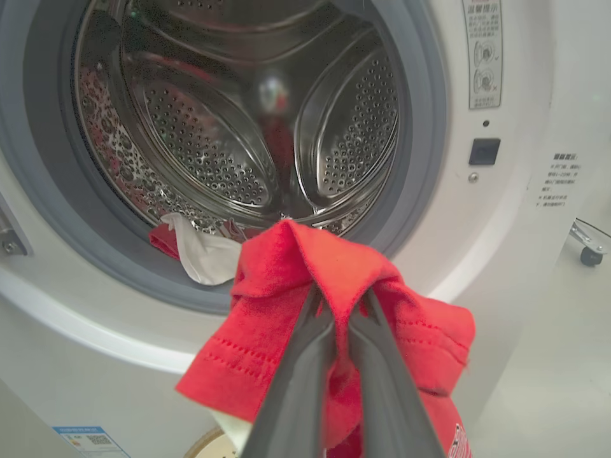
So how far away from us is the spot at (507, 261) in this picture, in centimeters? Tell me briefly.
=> I'd say 28.9 centimeters.
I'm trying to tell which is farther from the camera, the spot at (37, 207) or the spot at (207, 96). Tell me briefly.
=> The spot at (207, 96), it's more distant.
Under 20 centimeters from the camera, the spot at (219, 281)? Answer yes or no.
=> No.
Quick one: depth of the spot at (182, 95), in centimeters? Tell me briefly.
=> Approximately 56.6 centimeters.
